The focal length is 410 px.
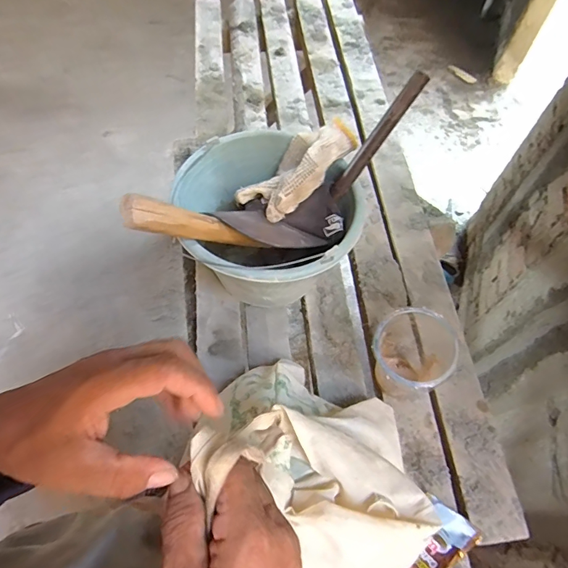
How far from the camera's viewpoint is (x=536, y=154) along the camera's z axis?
4.158ft

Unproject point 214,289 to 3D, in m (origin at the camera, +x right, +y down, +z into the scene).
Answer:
(-0.106, 0.009, 0.636)

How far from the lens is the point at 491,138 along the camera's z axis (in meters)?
2.10

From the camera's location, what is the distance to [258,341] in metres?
0.61

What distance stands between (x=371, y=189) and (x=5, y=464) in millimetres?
686

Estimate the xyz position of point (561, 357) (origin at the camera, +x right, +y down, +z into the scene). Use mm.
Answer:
(542, 143, 810)

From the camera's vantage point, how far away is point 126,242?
1.60 metres

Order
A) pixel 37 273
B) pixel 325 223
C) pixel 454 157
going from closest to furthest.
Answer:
pixel 325 223, pixel 37 273, pixel 454 157

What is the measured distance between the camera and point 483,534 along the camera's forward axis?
49.3 centimetres

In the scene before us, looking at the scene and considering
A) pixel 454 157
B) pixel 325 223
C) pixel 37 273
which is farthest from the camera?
pixel 454 157

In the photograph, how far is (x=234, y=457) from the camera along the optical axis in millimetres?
246

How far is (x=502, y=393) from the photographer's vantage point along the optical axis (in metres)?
0.99

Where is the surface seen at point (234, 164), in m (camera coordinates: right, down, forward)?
(-0.073, -0.177, 0.614)

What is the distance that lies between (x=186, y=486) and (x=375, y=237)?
552mm

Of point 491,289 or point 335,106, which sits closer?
point 335,106

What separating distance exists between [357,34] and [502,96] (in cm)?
166.4

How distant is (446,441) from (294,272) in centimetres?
30.8

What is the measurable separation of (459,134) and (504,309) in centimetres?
129.0

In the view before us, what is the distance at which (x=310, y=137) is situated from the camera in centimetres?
58.1

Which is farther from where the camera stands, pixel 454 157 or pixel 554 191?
pixel 454 157

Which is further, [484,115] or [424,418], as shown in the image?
[484,115]

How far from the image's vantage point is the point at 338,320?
0.61m

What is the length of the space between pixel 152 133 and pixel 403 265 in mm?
1535
